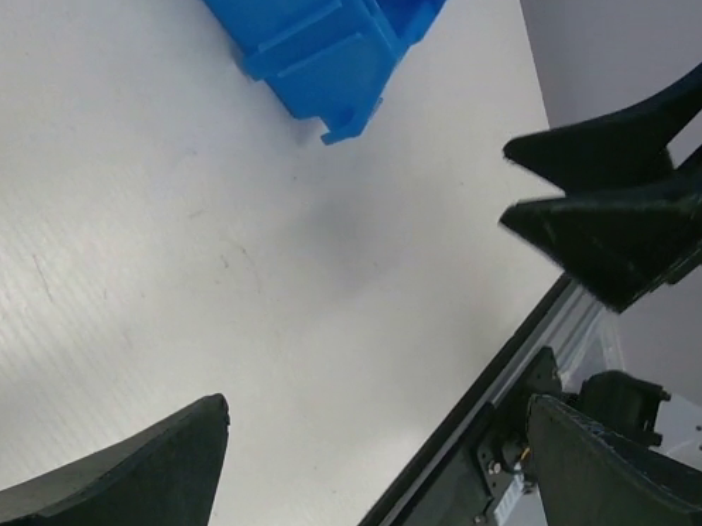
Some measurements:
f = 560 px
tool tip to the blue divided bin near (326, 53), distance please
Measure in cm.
roughly 24.9 cm

